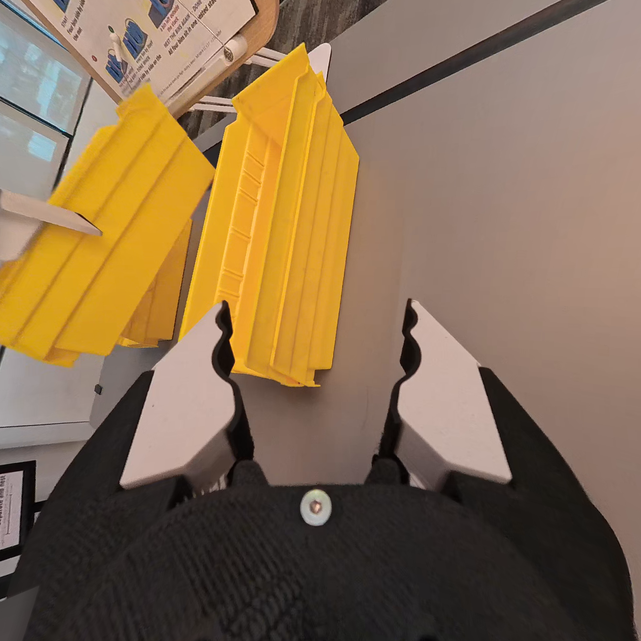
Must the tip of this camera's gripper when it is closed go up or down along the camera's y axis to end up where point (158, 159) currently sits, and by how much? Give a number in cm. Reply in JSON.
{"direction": "up", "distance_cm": 16.3}

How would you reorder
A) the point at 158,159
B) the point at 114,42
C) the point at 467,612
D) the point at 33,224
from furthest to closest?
the point at 114,42 → the point at 158,159 → the point at 33,224 → the point at 467,612

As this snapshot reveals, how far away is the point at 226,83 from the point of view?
2.49 m

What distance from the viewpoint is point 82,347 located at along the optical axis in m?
0.28

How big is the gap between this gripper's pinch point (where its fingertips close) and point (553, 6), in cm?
35.1

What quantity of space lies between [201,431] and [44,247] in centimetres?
29.7

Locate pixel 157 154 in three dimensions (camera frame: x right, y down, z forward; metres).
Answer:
(-0.178, -0.181, 0.294)

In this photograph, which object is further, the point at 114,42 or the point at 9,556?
the point at 9,556

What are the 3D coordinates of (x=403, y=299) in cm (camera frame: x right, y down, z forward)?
(8.3, -2.1, 26.7)

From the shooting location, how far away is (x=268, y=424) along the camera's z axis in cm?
33.8

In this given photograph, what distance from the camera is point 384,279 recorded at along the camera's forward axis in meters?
0.28

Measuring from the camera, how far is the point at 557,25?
9.24 inches

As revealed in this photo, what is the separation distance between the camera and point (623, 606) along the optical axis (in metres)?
0.15

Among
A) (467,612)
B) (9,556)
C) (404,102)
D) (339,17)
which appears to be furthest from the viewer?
(339,17)

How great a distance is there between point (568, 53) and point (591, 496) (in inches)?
13.40

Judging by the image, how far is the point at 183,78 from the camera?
0.35 meters

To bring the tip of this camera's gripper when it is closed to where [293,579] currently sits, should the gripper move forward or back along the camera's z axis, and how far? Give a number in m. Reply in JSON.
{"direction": "back", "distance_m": 0.111}

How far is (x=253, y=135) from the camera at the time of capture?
12.26 inches

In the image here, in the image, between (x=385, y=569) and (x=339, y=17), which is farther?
(x=339, y=17)

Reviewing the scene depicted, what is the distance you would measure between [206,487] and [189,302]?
22.4 cm

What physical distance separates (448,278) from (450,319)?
39 mm

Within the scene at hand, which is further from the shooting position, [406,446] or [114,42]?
[114,42]

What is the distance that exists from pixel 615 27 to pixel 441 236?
0.19 metres

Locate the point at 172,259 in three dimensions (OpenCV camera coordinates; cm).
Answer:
(-30.1, -12.4, 54.7)

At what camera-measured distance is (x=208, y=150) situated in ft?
2.03

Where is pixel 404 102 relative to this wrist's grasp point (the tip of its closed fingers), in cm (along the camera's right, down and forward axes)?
(10.0, -24.3, 16.3)

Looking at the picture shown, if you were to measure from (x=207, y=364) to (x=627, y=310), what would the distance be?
9.95 inches
